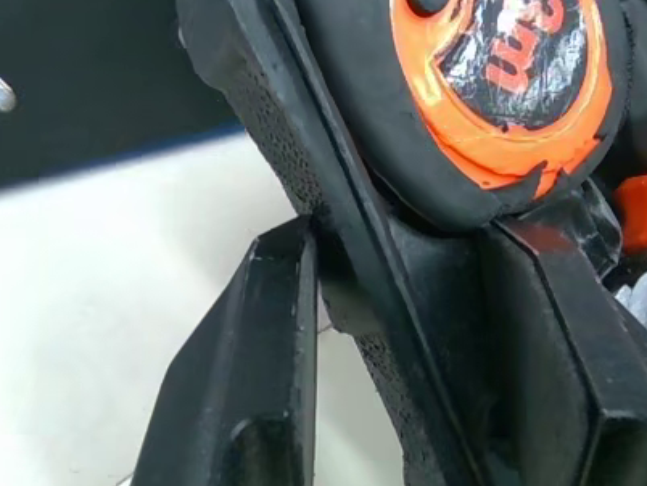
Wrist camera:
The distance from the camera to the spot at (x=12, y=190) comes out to 275 millimeters.
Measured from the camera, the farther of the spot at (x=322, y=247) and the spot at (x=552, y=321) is the spot at (x=322, y=247).
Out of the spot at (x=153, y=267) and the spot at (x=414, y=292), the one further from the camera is the spot at (x=153, y=267).
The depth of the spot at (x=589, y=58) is 98 millimeters.
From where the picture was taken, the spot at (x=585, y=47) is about 97 millimeters away.
